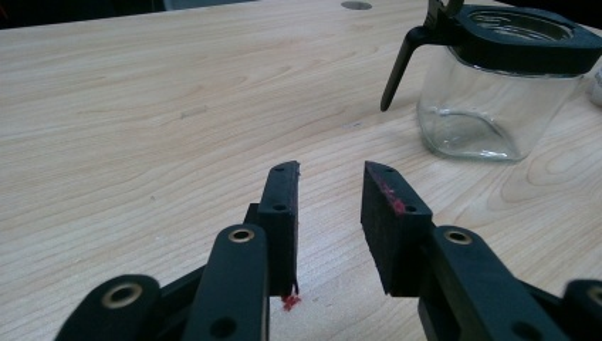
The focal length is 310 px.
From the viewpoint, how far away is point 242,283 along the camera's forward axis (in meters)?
0.058

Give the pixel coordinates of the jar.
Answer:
[497, 93]
